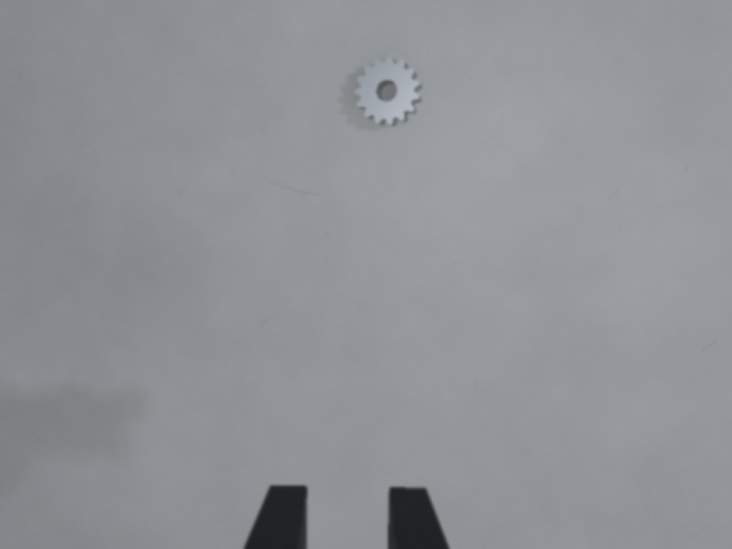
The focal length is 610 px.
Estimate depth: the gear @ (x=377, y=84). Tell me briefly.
Close to 27.5 cm.
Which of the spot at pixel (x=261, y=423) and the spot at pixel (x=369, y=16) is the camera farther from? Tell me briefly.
The spot at pixel (x=261, y=423) is the more distant one.
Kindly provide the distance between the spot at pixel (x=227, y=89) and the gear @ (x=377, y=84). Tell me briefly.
7.8 cm
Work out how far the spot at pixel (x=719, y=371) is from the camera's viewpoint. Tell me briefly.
The depth is 27.8 cm.
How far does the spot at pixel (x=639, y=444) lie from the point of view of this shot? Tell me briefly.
About 29.0 cm from the camera.
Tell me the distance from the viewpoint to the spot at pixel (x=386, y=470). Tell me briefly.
31.8 cm, roughly.
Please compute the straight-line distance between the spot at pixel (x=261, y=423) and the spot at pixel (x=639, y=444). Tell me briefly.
They're about 18.8 cm apart.
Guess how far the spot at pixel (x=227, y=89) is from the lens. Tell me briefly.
About 30.2 cm.
